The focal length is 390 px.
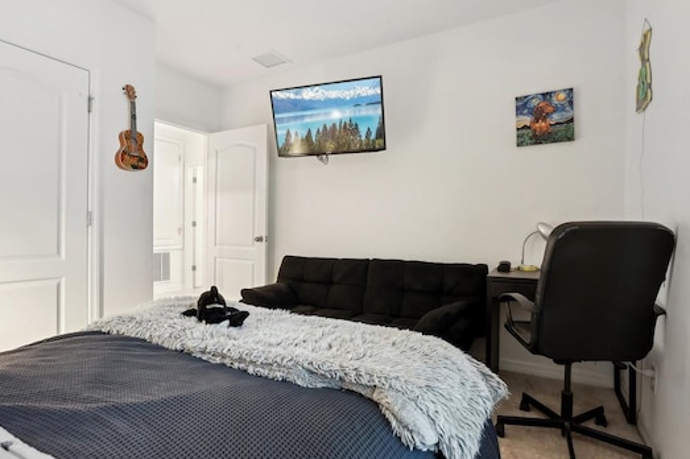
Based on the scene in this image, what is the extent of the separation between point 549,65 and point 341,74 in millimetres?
1716

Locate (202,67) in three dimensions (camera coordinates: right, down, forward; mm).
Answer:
(-1418, -1599, 3870)

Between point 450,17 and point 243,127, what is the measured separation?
7.58ft

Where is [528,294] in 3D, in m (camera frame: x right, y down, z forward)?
(1.11, 0.40, 2.39)

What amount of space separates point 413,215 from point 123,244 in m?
2.26

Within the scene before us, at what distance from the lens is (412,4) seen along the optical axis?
284 centimetres

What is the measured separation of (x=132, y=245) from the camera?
9.33 ft

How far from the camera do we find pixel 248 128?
3920 millimetres

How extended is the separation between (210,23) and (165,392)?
297 centimetres

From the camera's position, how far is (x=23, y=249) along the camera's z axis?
227cm

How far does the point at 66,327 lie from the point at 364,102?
2.65 meters

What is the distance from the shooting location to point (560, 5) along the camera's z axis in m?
2.84

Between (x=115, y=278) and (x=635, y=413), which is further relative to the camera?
(x=115, y=278)

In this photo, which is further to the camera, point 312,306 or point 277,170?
point 277,170

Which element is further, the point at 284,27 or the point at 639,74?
the point at 284,27

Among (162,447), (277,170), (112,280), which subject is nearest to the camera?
(162,447)

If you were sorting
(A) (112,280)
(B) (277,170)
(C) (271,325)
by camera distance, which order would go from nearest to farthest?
(C) (271,325)
(A) (112,280)
(B) (277,170)

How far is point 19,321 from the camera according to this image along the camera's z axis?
7.36 ft

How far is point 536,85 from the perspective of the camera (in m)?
2.91

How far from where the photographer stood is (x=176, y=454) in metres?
0.66

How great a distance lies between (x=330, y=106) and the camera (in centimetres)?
329

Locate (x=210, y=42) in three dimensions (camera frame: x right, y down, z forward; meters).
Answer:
(-1.16, -1.60, 3.36)

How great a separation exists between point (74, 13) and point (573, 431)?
3823 millimetres
